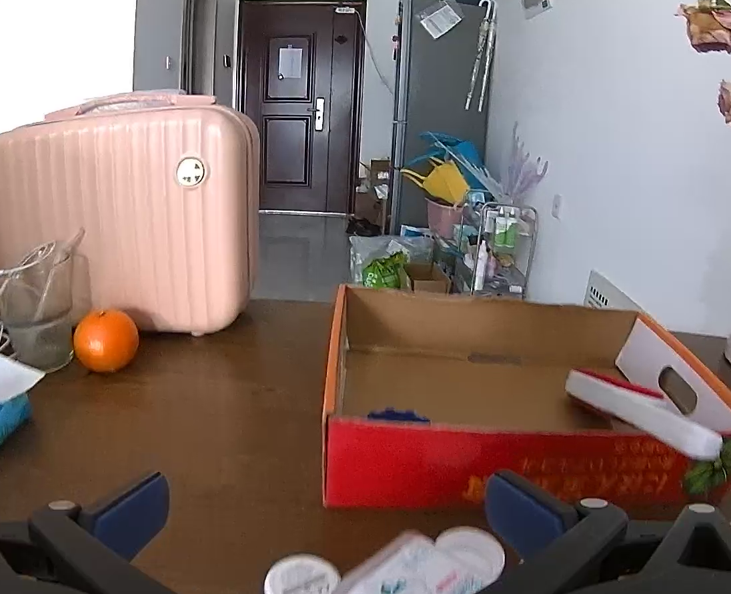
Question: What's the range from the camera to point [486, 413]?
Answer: approx. 41.6 centimetres

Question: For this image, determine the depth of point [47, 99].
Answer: approx. 227.2 centimetres

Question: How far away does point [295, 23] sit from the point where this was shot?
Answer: approx. 416.0 centimetres

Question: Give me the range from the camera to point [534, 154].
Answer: approx. 210.3 centimetres

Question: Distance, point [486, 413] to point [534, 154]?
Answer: approx. 196.1 centimetres

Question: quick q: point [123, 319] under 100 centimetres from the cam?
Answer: yes

